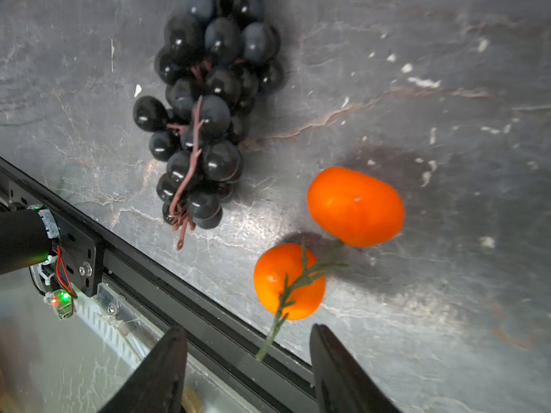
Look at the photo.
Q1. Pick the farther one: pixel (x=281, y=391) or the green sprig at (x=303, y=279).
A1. pixel (x=281, y=391)

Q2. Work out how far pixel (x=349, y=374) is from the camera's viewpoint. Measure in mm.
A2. 70 mm

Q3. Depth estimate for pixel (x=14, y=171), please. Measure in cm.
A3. 28.2 cm

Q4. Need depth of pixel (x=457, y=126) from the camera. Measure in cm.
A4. 12.1 cm

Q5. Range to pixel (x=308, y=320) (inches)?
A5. 6.4 in

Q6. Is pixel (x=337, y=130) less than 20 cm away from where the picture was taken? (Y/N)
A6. Y

